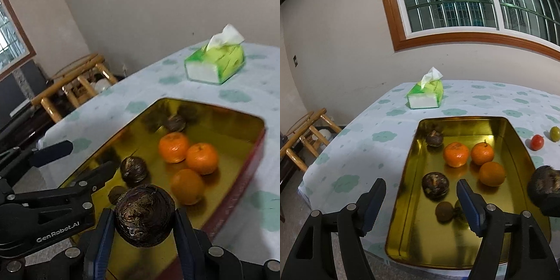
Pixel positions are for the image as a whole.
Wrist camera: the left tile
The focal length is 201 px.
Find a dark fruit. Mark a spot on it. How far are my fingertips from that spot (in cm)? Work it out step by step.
Where the fingertips would meet: at (145, 218), depth ≈ 12.9 cm
Dark fruit: at (144, 217), depth ≈ 10.6 cm
Ahead = object depth - fingertip depth = 10.6 - 12.9 = -2.3 cm
Right of the fingertips ≈ 0.0 cm
Down from the fingertips ≈ -0.7 cm
Total distance = sqrt(ahead^2 + right^2 + down^2) = sqrt((-2.3)^2 + 0.0^2 + (-0.7)^2) = 2.4 cm
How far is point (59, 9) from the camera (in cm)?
193.8
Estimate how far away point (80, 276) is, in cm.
6.6
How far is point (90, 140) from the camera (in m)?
0.391
